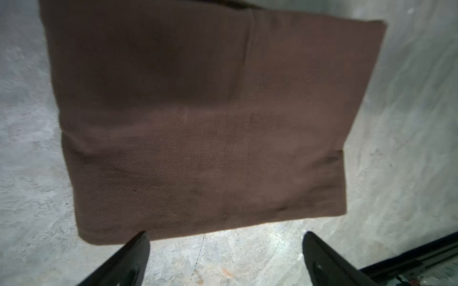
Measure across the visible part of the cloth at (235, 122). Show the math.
Real size ≈ 31.9 cm
Edge pixels: (60, 122), (352, 122)
Size in pixels = 352 − 60 = 292 px
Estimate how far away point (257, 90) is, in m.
0.16
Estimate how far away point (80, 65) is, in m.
0.13
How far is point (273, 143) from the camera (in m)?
0.19
